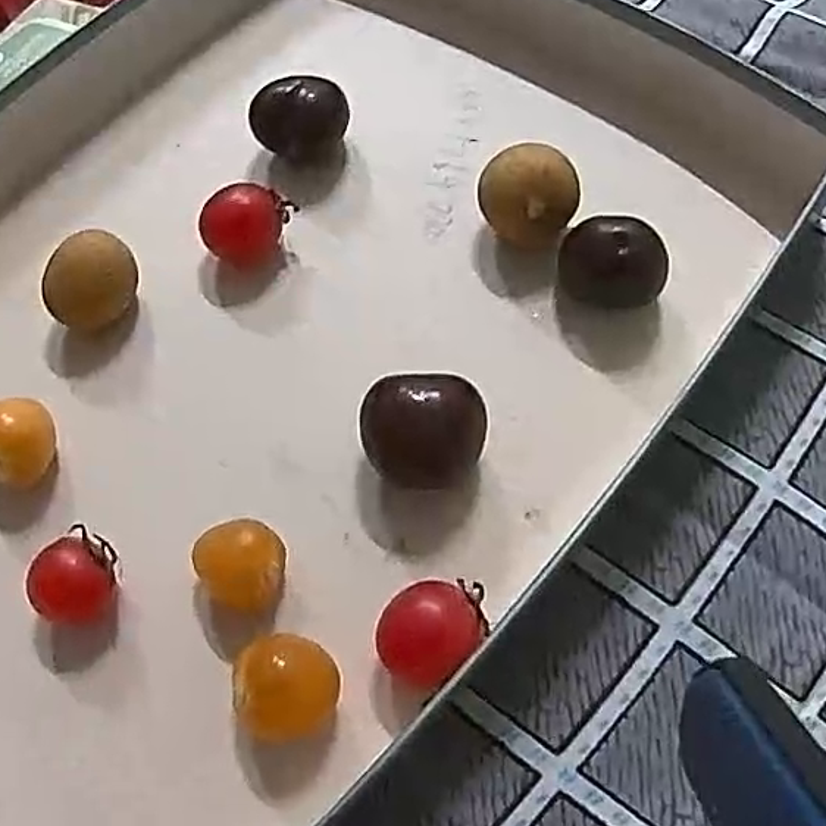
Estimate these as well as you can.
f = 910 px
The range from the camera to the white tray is 189 mm.
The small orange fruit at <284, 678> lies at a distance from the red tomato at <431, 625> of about 32 mm.
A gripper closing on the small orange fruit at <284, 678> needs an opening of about 22 mm.
